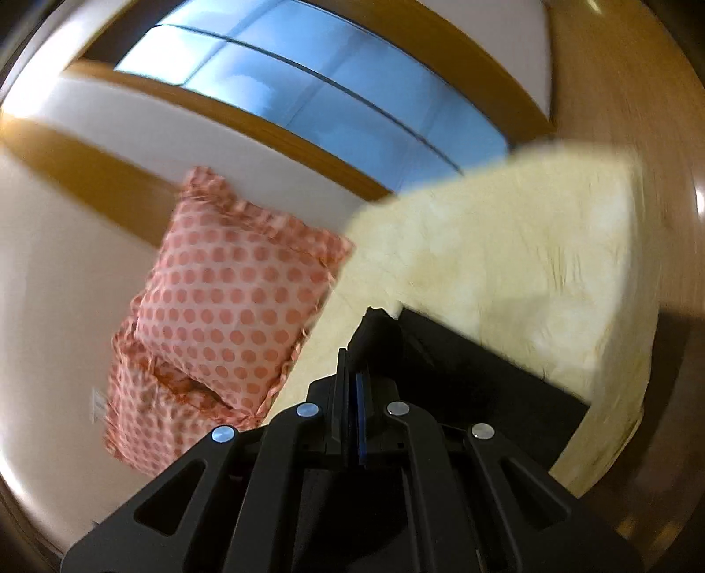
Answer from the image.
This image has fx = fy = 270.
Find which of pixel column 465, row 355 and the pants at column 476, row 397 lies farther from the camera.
Looks like pixel column 465, row 355.
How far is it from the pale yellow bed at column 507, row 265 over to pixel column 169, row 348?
I'd say 60.3 cm.
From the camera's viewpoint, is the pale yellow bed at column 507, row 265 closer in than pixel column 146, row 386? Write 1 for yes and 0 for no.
1
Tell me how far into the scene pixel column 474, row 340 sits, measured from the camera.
Close to 14.7 cm.
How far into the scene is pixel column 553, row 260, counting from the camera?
It's roughly 11.6 cm from the lens.
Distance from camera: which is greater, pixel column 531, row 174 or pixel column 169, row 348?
Pixel column 169, row 348 is deeper.
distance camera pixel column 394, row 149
Roughly 97.8 cm.
